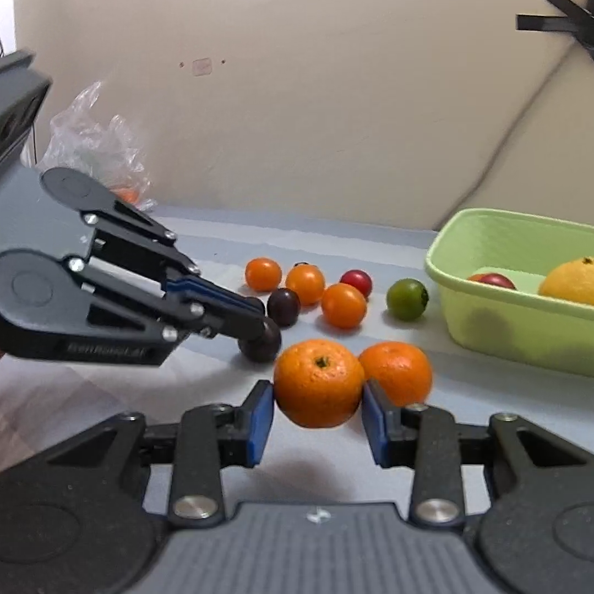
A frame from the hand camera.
Q1. Starting at the camera, which would the arm touch after the longer straight move, the lemon or the orange @ column 318, row 390?
A1. The lemon

Q2. Would pushing the lemon toward the dark plum send it rightward in this image?
A2. No

Q3. To get the green tomato @ column 407, row 299 sliding away from the dark plum, which side of it do I hit, left or right, camera view?
A3. Left

Q4. If a sensor reports each object's distance from the lens in meters, which reading would be higher, the orange @ column 318, row 390 or the lemon?
A4. The lemon

Q5. Viewing this image upside down (turned, not mirrored), which side of the lemon is the green tomato @ column 407, row 299 on, right or left?
A5. Right

Q6. Suppose the image is a map with north at the bottom. Is the green tomato @ column 407, row 299 north of the orange @ column 318, row 390?
A6. No

